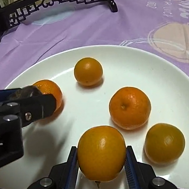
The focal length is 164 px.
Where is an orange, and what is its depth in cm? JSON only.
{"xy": [101, 153], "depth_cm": 9.9}
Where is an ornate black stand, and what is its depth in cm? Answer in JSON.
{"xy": [49, 2], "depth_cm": 40.5}
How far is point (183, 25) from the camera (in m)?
0.307
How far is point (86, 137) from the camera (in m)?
0.109
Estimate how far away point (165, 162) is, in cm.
12.5
